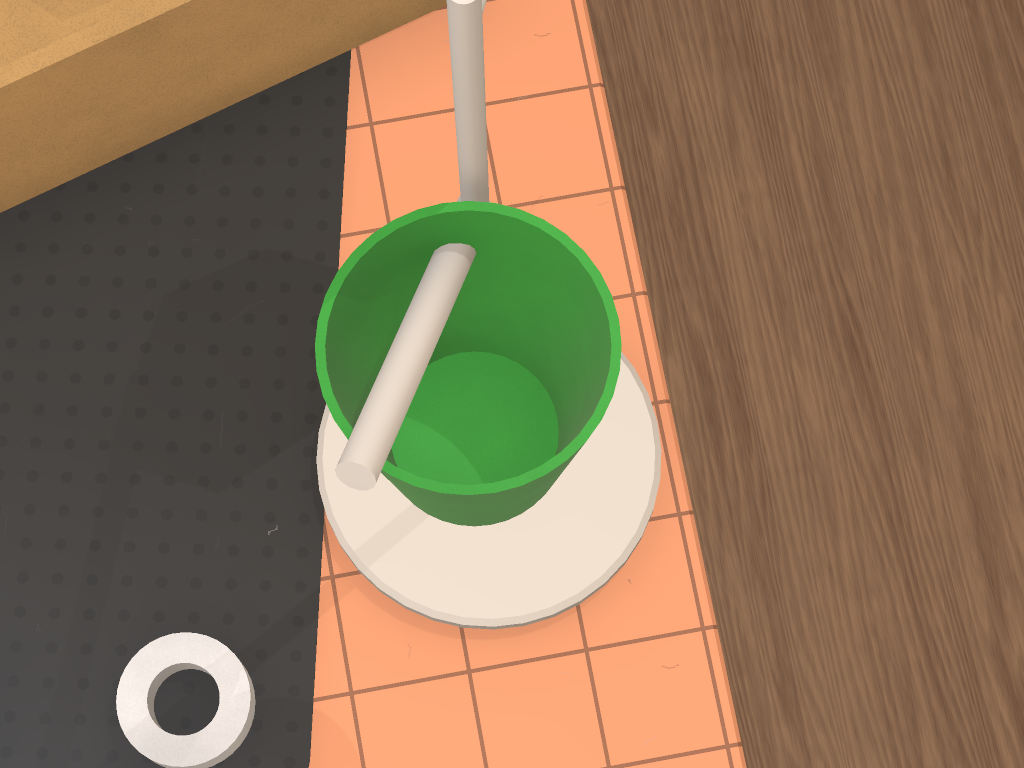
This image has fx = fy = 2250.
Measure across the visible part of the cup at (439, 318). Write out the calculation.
Physical span ≈ 9.0 cm
Opposite edges: (363, 242), (575, 454)
Span in pixels = sqrt((575 - 363)^2 + (454 - 242)^2) = 300 px
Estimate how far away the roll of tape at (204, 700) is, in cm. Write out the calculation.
Physical span ≈ 6.1 cm
Opposite edges: (116, 700), (254, 700)
Span in pixels = 254 - 116 = 138 px
Depth = focal length * physical span / span in pixels = 2250 * 6.1 / 138 = 99.5 cm
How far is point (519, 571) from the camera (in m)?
1.01
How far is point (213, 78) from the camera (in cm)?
104.6
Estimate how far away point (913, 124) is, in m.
2.06
